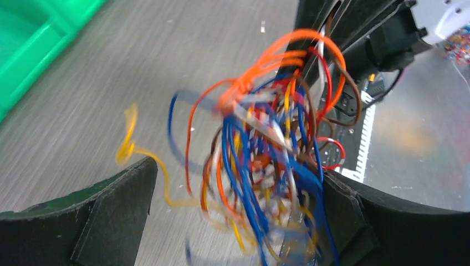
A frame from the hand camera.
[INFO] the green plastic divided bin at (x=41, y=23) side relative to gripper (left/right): left
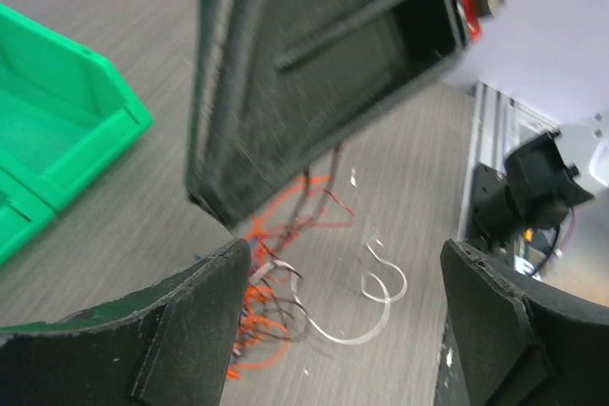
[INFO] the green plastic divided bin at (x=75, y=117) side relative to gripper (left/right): left
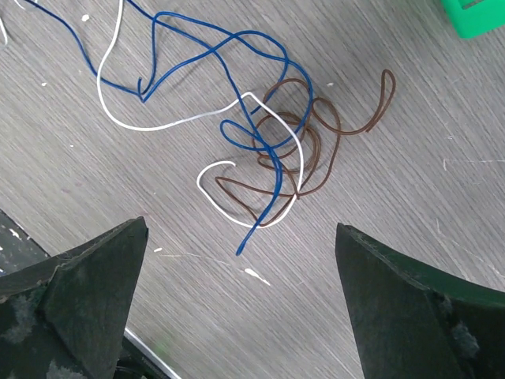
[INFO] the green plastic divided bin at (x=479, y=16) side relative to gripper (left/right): right
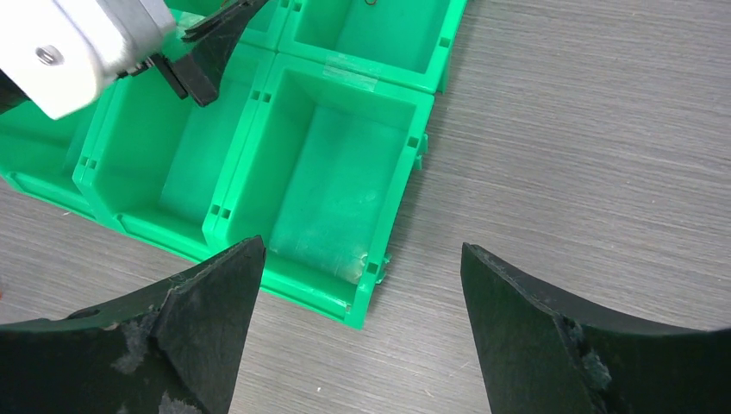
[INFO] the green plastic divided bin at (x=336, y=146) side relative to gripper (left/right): left
